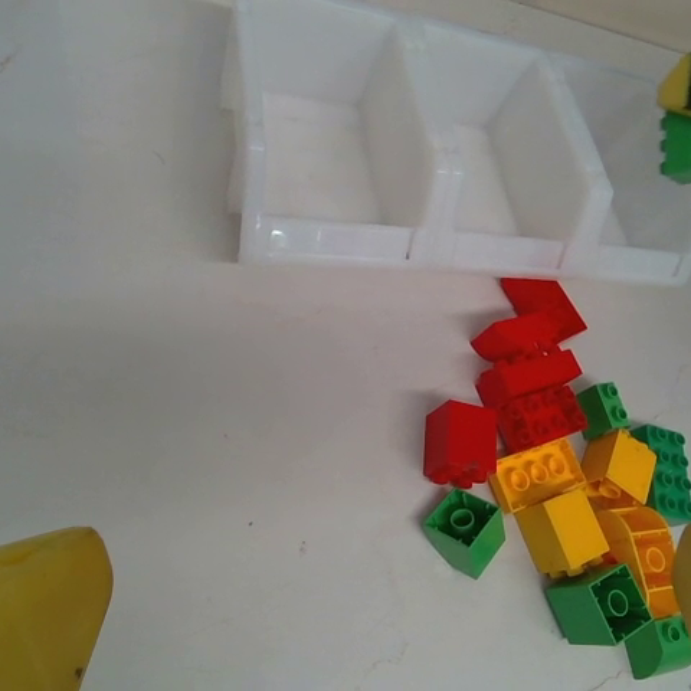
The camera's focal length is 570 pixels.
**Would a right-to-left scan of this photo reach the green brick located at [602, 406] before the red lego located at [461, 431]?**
yes

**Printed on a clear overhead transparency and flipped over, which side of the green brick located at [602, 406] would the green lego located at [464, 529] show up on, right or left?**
right

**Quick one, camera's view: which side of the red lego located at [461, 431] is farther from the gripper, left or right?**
right

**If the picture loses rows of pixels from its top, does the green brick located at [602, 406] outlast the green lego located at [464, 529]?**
no

